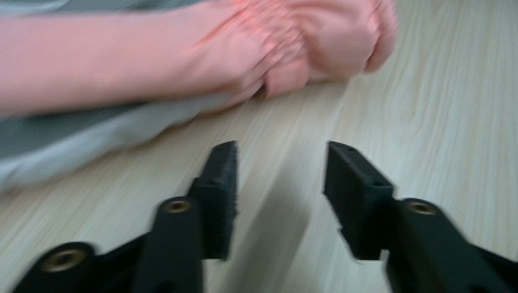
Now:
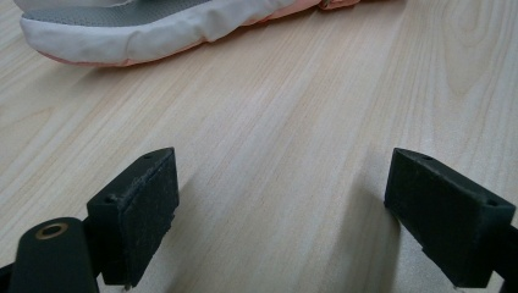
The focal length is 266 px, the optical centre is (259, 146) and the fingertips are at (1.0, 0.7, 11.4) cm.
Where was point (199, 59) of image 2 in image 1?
[114, 165]
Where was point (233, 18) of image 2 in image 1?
[149, 130]
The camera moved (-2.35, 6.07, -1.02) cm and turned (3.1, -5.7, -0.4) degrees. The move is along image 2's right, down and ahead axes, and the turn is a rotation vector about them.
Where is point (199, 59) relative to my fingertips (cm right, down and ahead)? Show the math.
Match in image 1: (114, 165)
Lens distortion: small
Without the rotation = (114, 165) rotated by (-3.1, 5.7, 0.4) degrees = (146, 177)
Shift in y = 177 - 59 = 118 px
Pixels from centre = 177 - 146 = 31 px
Depth = (focal length * move down - pixels from centre * move ahead) / shift = (266 * 6.07 - 31 * (-1.02)) / 118 = (1614.62 - (-31.62)) / 118 = 1646.24 / 118 = 14.0 cm
Right of the camera = (x - centre x) * depth / focal length = (199 - 259) * 14.0 / 266 = -3.2 cm
Down from the camera = (y - centre y) * depth / focal length = (59 - 146) * 14.0 / 266 = -4.6 cm
From the fingertips = (right, down, depth) - fingertips = (-3.2, -4.6, 14.0) - (1.0, 0.7, 11.4) = (-4.2, -5.3, 2.6) cm
Between the fingers? no
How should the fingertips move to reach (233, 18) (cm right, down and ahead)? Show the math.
Match in image 1: (149, 130)
Lens distortion: small
Without the rotation = (149, 130) rotated by (-3.1, 5.7, 0.4) degrees = (179, 144)
Shift in y = 144 - 18 = 126 px
Pixels from centre = 144 - 146 = -2 px
Depth = (focal length * move down - pixels from centre * move ahead) / shift = (266 * 6.07 - (-2) * (-1.02)) / 126 = (1614.62 - 2.04) / 126 = 1612.58 / 126 = 12.8 cm
Right of the camera = (x - centre x) * depth / focal length = (233 - 259) * 12.8 / 266 = -1.3 cm
Down from the camera = (y - centre y) * depth / focal length = (18 - 146) * 12.8 / 266 = -6.2 cm
From the fingertips = (right, down, depth) - fingertips = (-1.3, -6.2, 12.8) - (1.0, 0.7, 11.4) = (-2.3, -6.9, 1.4) cm
Between the fingers? no
